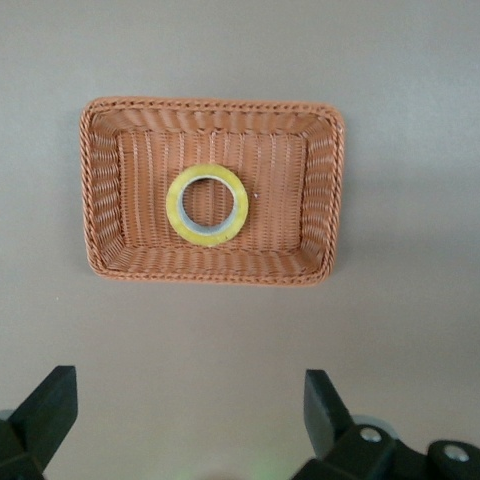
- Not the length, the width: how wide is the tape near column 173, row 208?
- 11.5 cm
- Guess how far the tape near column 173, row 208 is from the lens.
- 54.1 cm
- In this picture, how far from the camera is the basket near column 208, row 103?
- 49.7 cm
